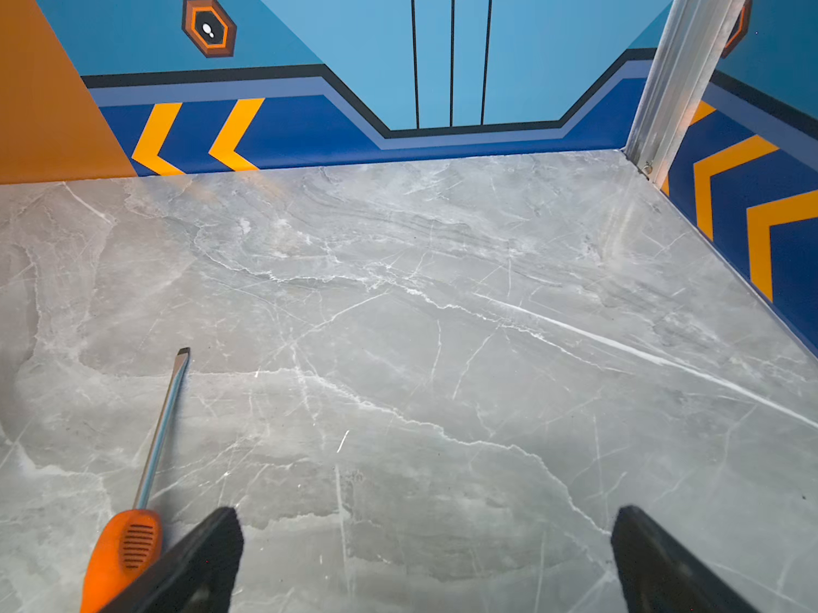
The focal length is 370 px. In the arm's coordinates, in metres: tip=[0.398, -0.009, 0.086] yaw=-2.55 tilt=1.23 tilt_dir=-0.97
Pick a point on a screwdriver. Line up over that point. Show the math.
Screwdriver: at (127, 551)
Going straight down, the gripper lands at: (435, 587)
Gap right in the picture ≈ -0.120 m
Gap up in the picture ≈ 0.010 m
Picture right, in the arm's axes = (cos(yaw), sin(yaw)) = (cos(-2.55), sin(-2.55)) = (-0.830, -0.558)
Picture up, in the arm's axes = (-sin(yaw), cos(yaw)) = (0.558, -0.830)
Move = gap right × picture right + gap up × picture up = -0.120 × (-0.830, -0.558) + 0.010 × (0.558, -0.830) = (0.105, 0.059) m
New position = tip + move = (0.398, -0.009) + (0.105, 0.059) = (0.503, 0.050) m
Distance to move = √(0.105² + 0.059²) = 0.120 m
Lined up before the move (within 0.02 m)? 0.120 ≥ 0.02, so no
